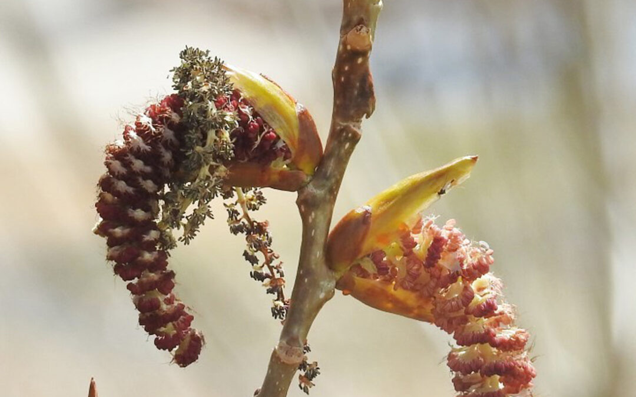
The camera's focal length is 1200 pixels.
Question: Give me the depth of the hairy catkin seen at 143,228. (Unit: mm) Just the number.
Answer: 146

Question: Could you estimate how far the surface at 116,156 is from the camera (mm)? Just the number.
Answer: 148

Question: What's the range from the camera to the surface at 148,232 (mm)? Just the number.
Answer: 146

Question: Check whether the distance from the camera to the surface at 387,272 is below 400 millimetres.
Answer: yes

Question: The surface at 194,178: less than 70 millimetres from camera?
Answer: no

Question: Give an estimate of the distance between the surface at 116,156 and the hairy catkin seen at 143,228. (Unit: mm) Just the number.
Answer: 10

